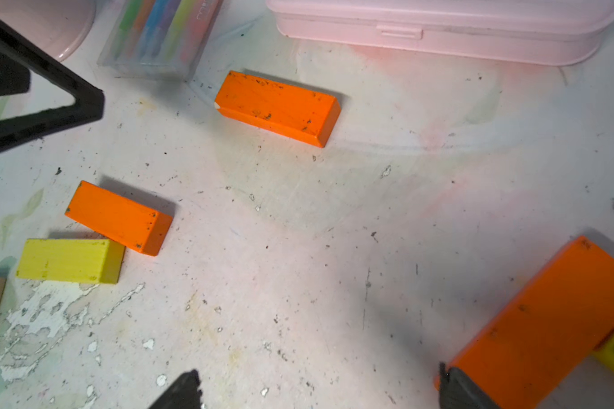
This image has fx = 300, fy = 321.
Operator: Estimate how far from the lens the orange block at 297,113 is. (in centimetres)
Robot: 19.7 centimetres.
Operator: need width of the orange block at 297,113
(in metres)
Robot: 0.032 metres.
